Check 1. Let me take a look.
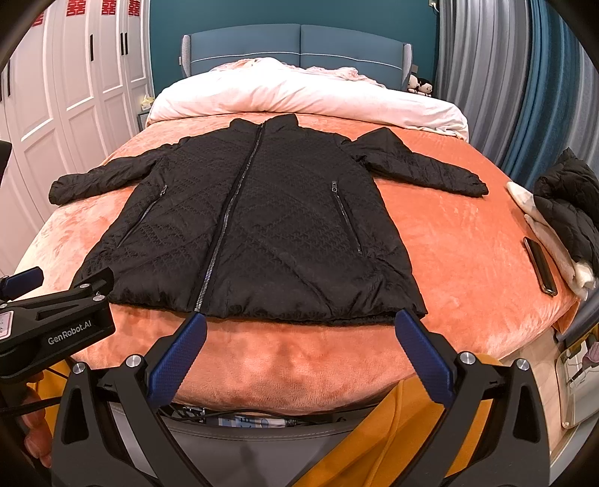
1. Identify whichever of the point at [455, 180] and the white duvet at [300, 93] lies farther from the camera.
The white duvet at [300, 93].
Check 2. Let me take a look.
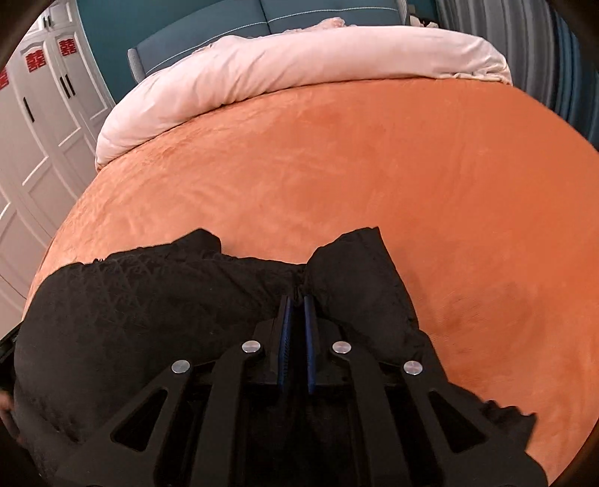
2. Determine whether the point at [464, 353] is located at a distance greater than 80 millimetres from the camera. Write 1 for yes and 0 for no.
1
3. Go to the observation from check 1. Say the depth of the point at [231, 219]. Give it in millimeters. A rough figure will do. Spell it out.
Three hundred forty-six millimetres.
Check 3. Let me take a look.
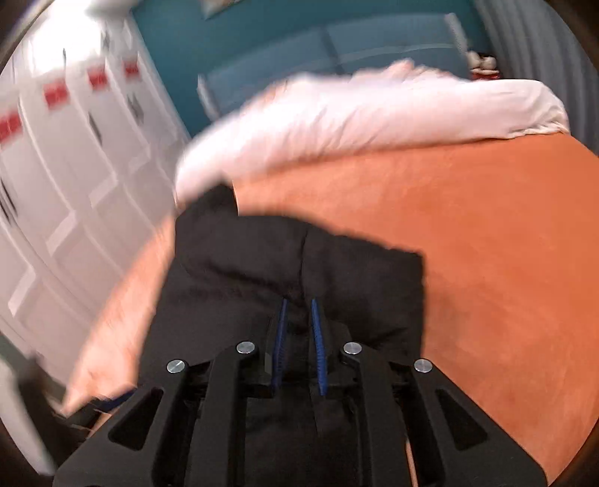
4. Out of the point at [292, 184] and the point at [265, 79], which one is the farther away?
The point at [265, 79].
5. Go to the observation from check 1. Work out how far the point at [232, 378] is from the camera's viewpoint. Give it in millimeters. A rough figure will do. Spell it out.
One hundred ninety-six millimetres.
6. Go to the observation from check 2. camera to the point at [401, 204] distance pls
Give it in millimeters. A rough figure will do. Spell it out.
One hundred eighty-six millimetres.
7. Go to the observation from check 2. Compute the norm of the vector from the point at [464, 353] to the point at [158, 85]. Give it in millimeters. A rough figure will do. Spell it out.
Nine hundred twenty millimetres.
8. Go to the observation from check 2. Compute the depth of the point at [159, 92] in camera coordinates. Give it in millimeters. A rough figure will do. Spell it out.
Five hundred twenty millimetres.
